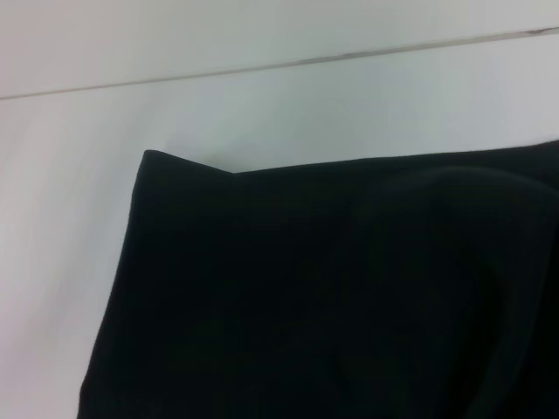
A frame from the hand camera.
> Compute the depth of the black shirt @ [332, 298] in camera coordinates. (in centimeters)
Depth: 27.8 cm.
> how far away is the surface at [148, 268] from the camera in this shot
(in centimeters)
Depth: 32.0 cm.
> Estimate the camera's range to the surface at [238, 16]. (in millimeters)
Roughly 409 mm.
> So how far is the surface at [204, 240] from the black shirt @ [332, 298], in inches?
I'd say 3.6 in.
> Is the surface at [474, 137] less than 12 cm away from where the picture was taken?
no
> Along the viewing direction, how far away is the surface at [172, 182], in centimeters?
Somewhere near 33.8 cm.
